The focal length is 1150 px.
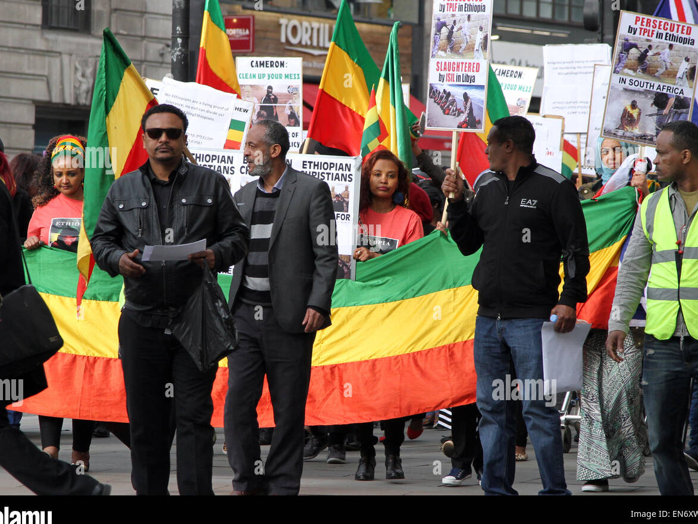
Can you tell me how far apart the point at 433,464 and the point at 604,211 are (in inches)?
89.8

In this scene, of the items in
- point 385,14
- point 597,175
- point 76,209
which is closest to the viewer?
point 76,209

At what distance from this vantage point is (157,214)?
5.83 meters

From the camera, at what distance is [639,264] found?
6063 millimetres

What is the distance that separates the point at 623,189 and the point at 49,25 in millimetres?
15070

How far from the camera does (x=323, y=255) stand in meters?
6.55

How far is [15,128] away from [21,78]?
88 centimetres

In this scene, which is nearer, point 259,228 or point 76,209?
point 259,228

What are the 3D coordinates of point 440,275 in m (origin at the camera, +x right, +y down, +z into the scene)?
(0.65, 0.10, 8.24)

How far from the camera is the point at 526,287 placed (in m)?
6.34

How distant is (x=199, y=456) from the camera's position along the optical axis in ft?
18.7

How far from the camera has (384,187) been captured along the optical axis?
8.43 meters

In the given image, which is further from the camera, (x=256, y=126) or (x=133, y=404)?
(x=256, y=126)

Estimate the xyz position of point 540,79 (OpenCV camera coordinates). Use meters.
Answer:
(4.37, -4.16, 26.26)

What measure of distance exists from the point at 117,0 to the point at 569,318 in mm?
16757

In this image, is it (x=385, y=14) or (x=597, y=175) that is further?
(x=385, y=14)

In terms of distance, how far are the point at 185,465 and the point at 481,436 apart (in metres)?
1.75

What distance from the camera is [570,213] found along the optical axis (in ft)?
20.8

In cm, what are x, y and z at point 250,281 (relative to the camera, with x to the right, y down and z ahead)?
(-56, 11, 661)

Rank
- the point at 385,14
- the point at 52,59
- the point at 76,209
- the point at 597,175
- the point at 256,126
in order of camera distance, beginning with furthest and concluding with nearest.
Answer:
1. the point at 385,14
2. the point at 52,59
3. the point at 597,175
4. the point at 76,209
5. the point at 256,126

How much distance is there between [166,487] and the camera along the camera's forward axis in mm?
5861

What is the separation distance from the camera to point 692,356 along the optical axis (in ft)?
18.8

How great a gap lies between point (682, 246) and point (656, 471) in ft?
3.77
